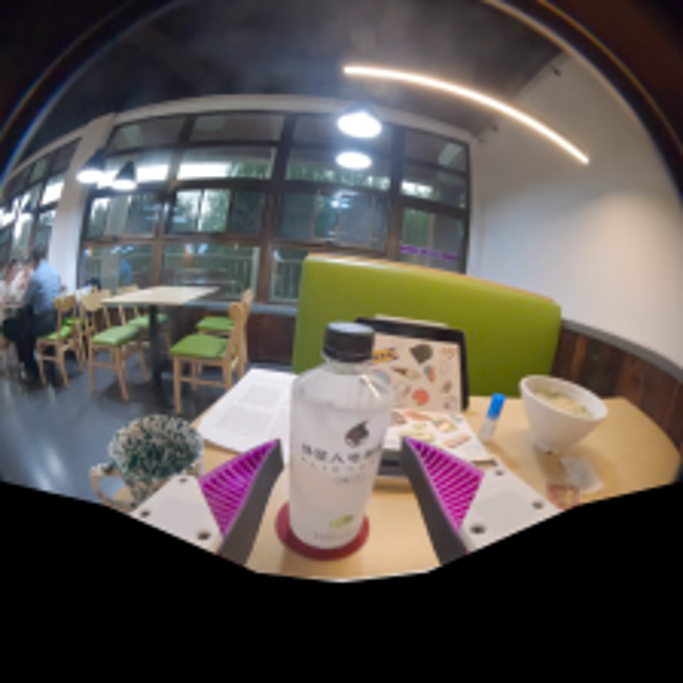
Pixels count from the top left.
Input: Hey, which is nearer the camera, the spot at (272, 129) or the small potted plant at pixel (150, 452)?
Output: The small potted plant at pixel (150, 452) is the nearer one.
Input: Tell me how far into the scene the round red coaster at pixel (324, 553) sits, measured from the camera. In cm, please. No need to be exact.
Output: 17 cm, roughly.
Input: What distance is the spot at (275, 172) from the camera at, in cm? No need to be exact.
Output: It's about 248 cm away.
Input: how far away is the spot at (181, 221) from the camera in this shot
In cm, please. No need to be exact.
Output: 250 cm.
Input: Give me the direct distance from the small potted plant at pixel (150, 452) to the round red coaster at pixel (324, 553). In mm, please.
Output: Around 176 mm, point to point.
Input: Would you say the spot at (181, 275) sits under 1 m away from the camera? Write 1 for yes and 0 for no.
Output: 0
